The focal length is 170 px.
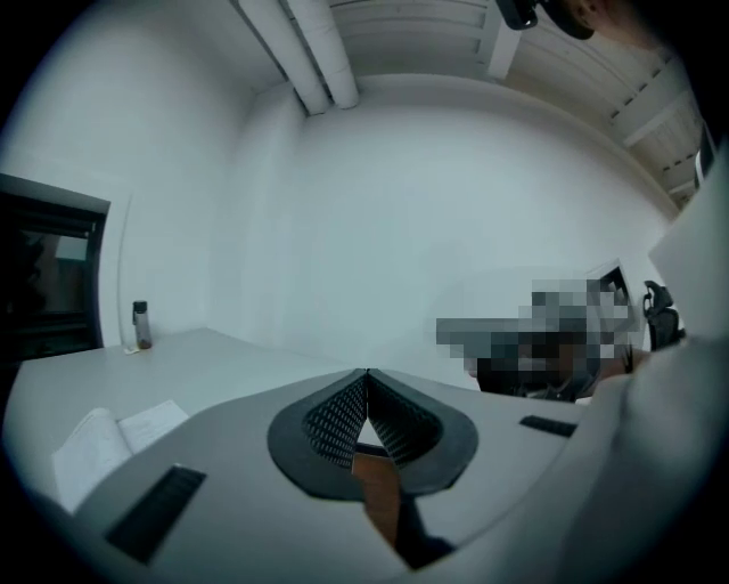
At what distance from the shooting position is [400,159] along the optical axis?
83.2 centimetres

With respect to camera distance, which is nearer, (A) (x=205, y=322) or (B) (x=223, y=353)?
(B) (x=223, y=353)

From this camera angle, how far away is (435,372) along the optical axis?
0.806 m

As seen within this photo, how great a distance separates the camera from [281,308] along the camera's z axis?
3.137 ft

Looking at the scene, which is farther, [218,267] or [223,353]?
[218,267]

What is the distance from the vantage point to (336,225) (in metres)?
0.897

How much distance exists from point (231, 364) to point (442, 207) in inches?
45.93

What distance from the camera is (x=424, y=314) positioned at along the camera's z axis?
0.818m

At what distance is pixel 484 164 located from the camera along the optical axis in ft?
2.429

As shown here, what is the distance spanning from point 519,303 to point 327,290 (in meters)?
1.030

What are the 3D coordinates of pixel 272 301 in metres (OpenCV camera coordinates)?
(-0.533, 0.071, 0.929)

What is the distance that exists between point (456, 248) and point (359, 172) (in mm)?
677

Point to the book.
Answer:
[108,439]

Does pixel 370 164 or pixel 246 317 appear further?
pixel 370 164

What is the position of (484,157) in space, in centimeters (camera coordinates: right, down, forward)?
(70.2, -77.0, 73.7)

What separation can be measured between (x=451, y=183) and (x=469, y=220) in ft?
0.760

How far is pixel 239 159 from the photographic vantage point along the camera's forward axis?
2.578 ft

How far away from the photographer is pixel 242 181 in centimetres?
77.5
